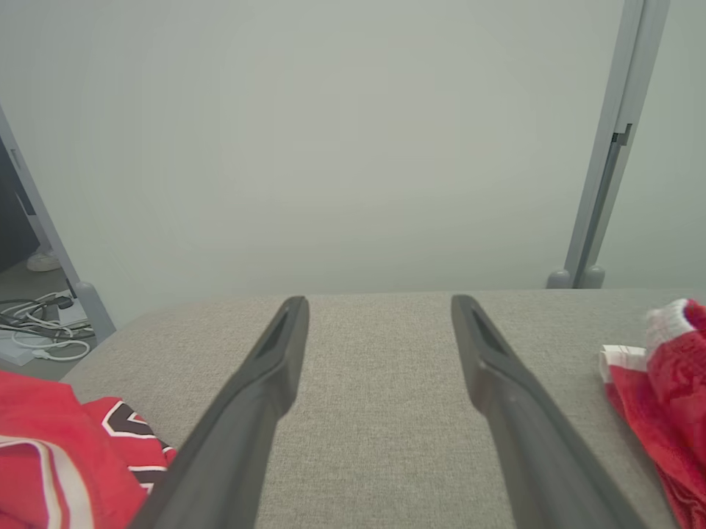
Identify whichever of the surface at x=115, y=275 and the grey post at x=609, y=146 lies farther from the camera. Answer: the surface at x=115, y=275
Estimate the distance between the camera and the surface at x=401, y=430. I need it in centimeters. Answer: 23.4 cm
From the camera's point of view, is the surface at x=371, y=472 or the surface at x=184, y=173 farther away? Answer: the surface at x=184, y=173
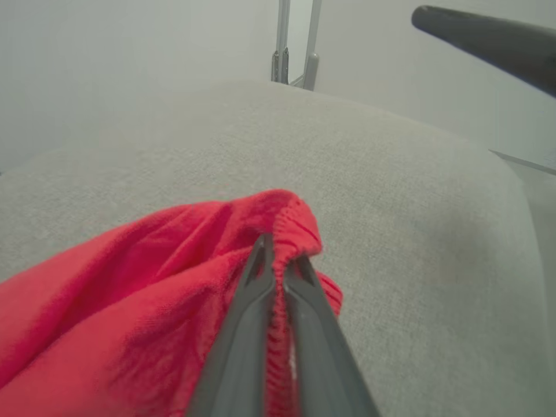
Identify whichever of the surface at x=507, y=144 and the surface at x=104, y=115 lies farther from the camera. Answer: the surface at x=507, y=144
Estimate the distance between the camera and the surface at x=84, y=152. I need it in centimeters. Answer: 31.2 cm
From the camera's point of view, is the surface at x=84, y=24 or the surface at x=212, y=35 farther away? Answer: the surface at x=212, y=35
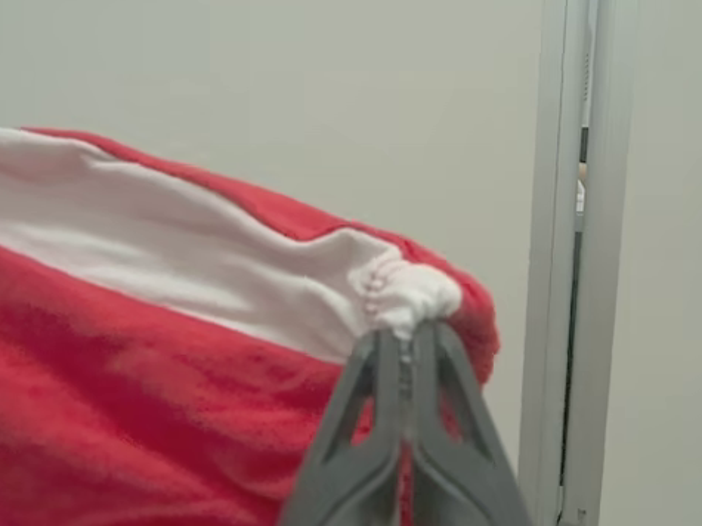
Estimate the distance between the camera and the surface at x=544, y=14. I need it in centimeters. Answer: 61.0 cm
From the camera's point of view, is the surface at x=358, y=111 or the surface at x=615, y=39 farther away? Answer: the surface at x=358, y=111
